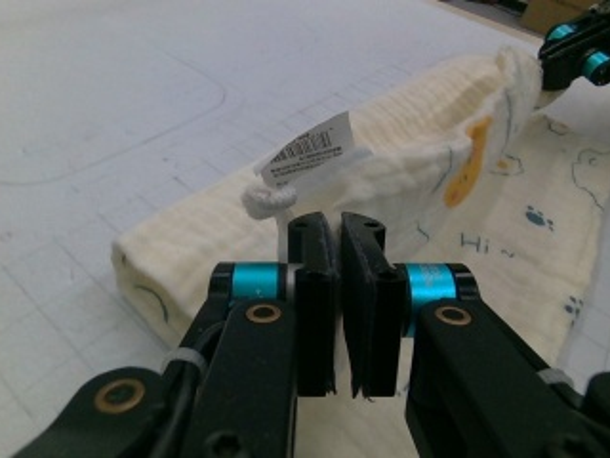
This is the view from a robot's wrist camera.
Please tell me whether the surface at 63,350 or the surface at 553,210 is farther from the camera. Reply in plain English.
It's the surface at 553,210.

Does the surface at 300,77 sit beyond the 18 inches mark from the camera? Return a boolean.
False

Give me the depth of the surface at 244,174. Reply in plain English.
About 7.6 inches.

